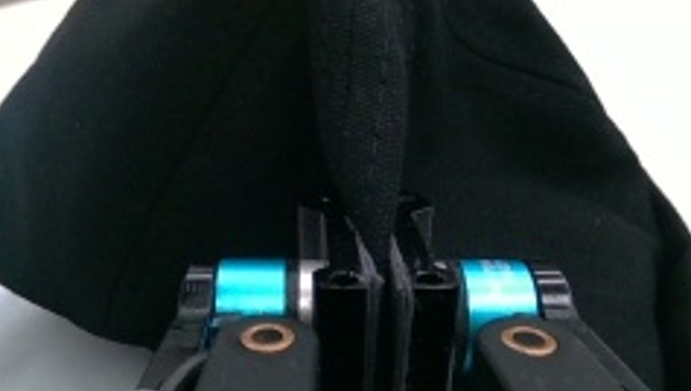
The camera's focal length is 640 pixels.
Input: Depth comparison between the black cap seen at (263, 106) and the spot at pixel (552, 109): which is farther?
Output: spot at pixel (552, 109)
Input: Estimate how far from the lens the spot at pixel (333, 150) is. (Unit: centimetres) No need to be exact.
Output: 9
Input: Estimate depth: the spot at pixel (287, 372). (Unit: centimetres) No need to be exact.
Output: 7
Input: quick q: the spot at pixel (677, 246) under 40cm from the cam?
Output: yes
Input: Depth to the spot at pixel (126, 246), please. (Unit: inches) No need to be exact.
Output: 5
